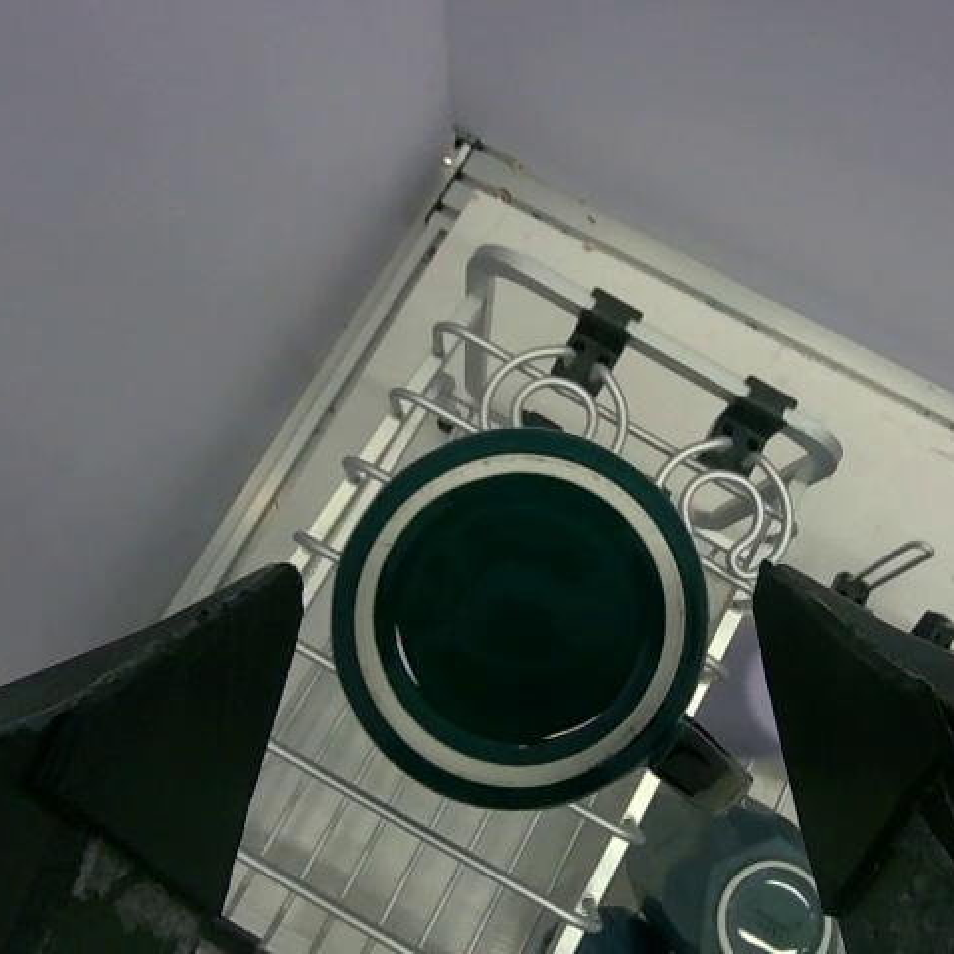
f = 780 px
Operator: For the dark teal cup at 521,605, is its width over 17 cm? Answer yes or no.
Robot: No.
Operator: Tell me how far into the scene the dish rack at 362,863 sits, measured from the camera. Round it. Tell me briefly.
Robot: 44 cm.
